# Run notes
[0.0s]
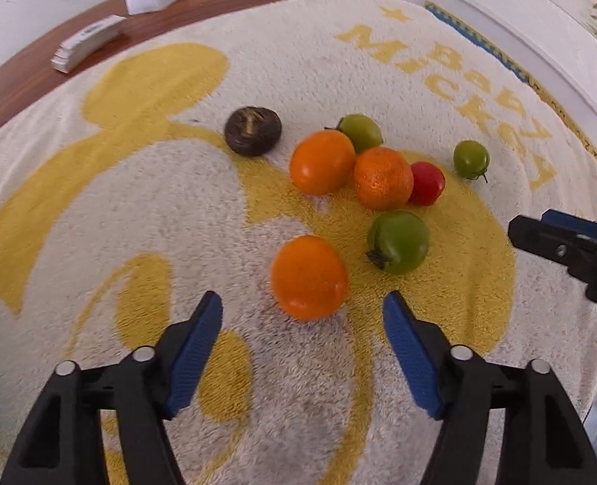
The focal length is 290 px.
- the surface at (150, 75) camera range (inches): 8.9
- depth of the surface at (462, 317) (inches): 6.0
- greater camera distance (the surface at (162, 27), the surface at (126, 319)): surface at (162, 27)
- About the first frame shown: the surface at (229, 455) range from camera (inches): 4.6
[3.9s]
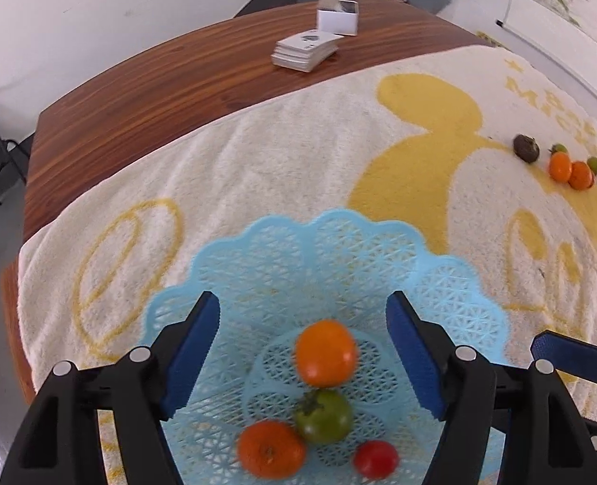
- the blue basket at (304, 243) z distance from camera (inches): 7.0
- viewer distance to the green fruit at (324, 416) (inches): 5.3
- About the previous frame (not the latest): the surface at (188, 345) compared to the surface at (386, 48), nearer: surface at (188, 345)
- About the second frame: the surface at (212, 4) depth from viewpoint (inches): 49.2
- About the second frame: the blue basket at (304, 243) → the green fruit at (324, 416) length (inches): 4.0
